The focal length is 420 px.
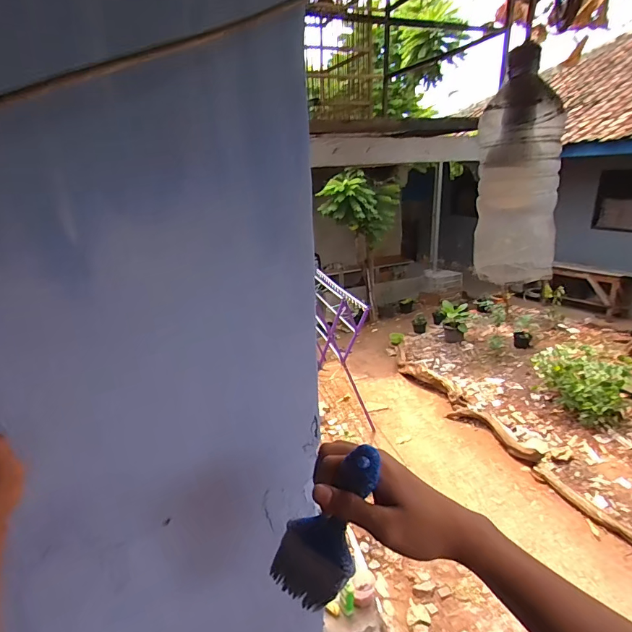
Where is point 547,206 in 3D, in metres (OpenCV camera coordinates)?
(0.244, -0.115, 0.440)

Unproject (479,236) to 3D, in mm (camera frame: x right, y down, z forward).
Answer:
(192, -93, 491)

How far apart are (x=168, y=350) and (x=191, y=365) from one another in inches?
1.19

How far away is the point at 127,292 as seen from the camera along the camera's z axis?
0.42m

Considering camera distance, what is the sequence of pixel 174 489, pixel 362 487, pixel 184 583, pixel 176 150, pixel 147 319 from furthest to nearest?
pixel 184 583 → pixel 174 489 → pixel 147 319 → pixel 176 150 → pixel 362 487

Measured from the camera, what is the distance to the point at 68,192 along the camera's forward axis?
1.181 feet

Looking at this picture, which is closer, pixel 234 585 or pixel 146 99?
pixel 146 99

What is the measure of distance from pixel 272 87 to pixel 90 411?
36.2 cm

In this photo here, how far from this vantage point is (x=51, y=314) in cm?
38.8

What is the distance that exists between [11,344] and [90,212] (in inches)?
5.45

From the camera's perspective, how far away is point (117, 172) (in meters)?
0.37

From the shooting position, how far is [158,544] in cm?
49.8

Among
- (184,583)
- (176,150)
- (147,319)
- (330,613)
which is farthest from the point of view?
(330,613)

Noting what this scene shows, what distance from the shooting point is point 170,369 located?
1.489 feet

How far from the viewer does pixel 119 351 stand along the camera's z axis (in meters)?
0.43

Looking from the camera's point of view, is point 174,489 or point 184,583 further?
point 184,583

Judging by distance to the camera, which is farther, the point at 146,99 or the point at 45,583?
the point at 45,583

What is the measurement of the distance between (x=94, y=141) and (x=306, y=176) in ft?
0.64

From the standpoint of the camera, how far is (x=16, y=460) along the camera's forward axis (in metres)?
0.39

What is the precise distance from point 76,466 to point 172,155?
325 millimetres

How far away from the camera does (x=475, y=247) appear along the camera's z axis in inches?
19.70

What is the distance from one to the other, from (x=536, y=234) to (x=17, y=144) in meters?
0.49

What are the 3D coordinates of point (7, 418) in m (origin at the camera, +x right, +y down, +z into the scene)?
(-0.285, 0.095, 0.386)
